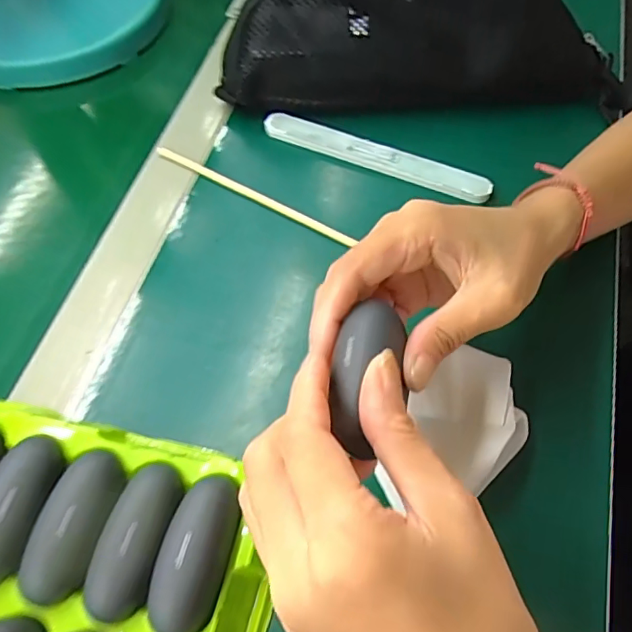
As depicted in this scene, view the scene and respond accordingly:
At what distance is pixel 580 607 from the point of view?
0.258 meters

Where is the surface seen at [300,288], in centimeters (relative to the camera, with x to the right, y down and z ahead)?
(-0.8, -1.7, 33.8)

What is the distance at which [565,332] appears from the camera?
0.321m

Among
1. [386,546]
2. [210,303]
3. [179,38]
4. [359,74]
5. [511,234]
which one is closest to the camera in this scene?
[386,546]

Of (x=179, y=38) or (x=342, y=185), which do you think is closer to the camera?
(x=342, y=185)

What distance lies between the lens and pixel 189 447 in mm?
285

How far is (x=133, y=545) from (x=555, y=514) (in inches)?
9.30

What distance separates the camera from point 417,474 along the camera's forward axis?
0.166m

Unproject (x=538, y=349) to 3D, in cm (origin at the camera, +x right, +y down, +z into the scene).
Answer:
(15.0, 2.3, 32.5)

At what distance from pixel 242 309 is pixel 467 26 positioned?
0.847 ft

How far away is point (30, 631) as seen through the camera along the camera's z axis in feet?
0.729

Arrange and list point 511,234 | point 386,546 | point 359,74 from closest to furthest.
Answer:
1. point 386,546
2. point 511,234
3. point 359,74

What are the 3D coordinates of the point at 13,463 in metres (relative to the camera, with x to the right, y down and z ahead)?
(-0.137, 0.070, 0.252)

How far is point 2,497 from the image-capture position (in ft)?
0.784

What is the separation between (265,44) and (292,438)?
12.27 inches

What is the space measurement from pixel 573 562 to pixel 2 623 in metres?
0.287

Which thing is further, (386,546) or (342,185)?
(342,185)

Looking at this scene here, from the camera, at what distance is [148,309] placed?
1.118 ft

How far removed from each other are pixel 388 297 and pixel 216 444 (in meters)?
0.125

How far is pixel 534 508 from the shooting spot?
29.5cm

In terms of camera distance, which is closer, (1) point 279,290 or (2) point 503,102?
(1) point 279,290

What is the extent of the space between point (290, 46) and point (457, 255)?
0.236m

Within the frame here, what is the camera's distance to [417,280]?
25.3cm
